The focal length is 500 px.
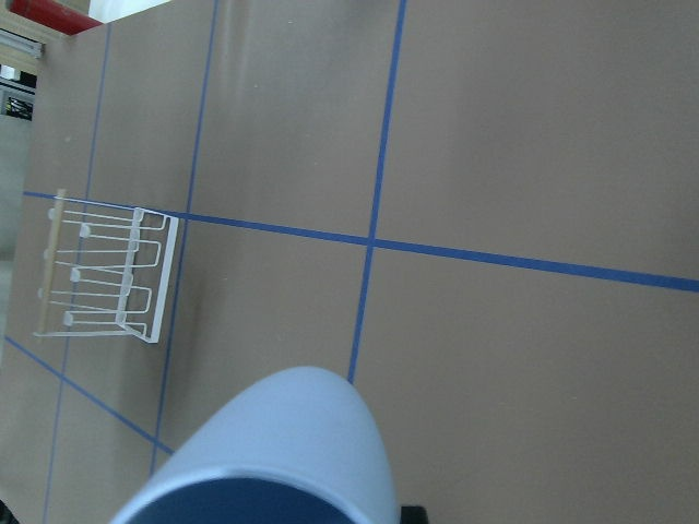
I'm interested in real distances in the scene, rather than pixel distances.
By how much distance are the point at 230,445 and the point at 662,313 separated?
0.42m

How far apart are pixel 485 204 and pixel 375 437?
0.41 meters

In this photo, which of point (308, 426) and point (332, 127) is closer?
point (308, 426)

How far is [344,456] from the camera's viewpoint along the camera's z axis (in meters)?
0.13

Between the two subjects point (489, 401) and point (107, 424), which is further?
point (107, 424)

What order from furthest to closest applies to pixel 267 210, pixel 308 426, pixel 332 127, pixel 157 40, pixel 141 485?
pixel 157 40 → pixel 141 485 → pixel 267 210 → pixel 332 127 → pixel 308 426

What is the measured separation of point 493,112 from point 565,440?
0.33m

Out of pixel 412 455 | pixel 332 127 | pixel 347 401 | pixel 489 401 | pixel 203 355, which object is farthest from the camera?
pixel 203 355

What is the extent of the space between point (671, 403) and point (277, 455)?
1.350 feet

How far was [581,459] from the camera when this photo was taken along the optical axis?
0.45m

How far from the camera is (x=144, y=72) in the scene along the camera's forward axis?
3.284 ft

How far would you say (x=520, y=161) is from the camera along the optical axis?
506mm

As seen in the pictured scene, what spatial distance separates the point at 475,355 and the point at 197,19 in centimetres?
76.3

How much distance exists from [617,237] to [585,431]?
176 millimetres

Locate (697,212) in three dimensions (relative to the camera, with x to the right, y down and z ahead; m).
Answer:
(0.283, -0.039, 0.409)

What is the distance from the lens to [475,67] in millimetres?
544

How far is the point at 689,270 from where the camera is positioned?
0.41 meters

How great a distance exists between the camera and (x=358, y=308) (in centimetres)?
62.1

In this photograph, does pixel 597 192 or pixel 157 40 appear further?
pixel 157 40

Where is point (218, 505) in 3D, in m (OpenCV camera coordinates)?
(-0.039, 0.074, 0.151)

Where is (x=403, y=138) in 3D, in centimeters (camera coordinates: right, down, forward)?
(6.4, -14.5, 59.8)

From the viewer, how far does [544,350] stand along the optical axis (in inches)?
18.79

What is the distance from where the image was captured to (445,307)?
54.6 cm
